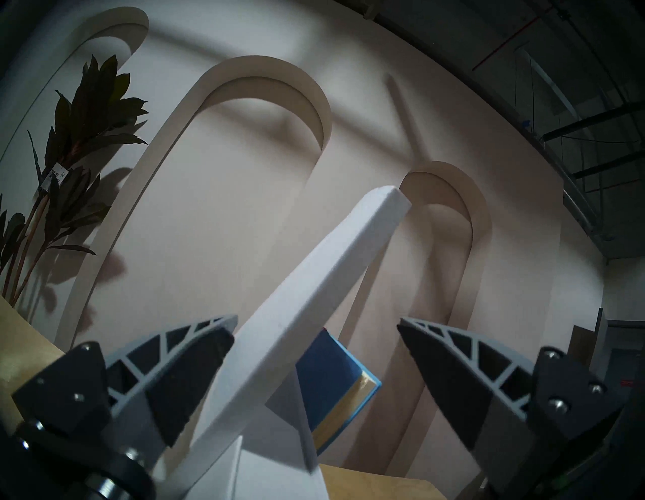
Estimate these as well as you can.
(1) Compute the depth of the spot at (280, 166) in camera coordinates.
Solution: 1.46 m
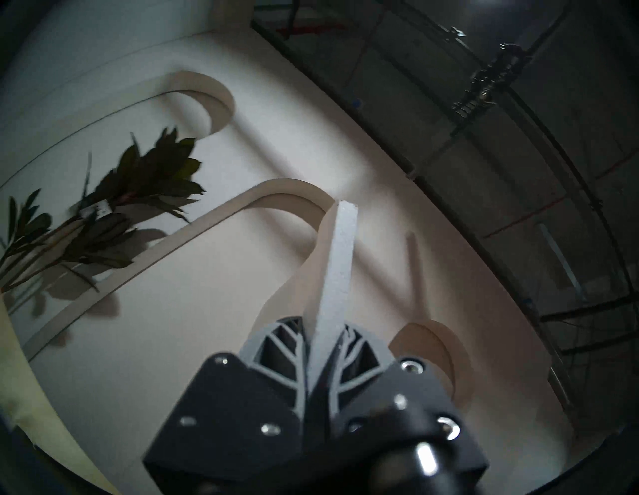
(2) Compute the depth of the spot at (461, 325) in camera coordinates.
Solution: 1.66 m
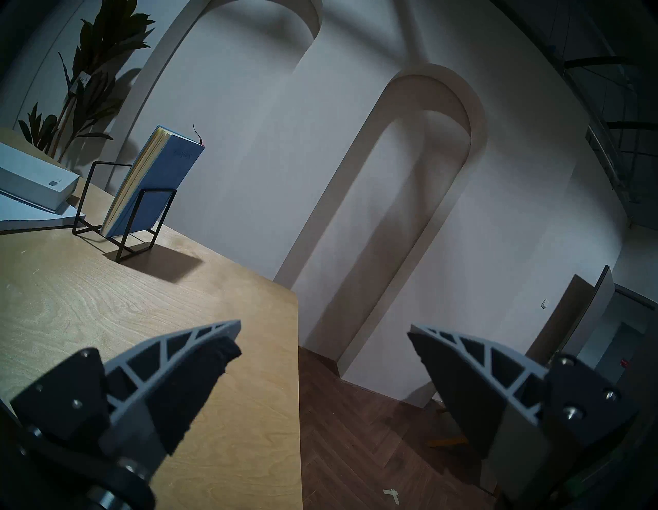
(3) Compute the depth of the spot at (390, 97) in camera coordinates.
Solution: 1.57 m
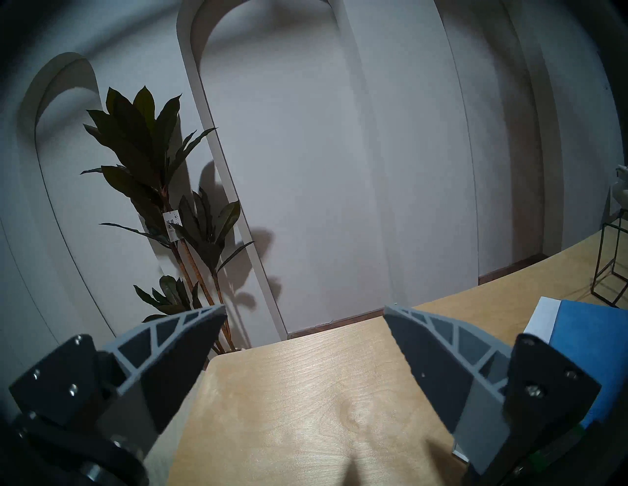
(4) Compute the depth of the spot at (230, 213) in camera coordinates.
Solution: 1.07 m
